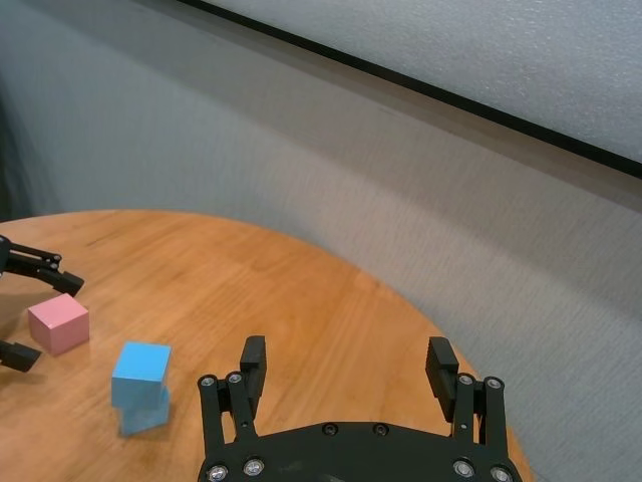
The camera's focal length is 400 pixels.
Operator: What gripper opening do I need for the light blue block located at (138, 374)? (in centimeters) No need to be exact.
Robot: 3 centimeters
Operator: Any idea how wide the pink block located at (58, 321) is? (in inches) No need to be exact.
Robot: 2 inches
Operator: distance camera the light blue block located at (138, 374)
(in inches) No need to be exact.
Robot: 10 inches
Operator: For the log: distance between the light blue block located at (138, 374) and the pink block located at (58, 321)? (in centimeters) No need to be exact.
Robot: 10 centimeters
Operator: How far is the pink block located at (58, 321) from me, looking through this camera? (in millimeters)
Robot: 299 millimeters
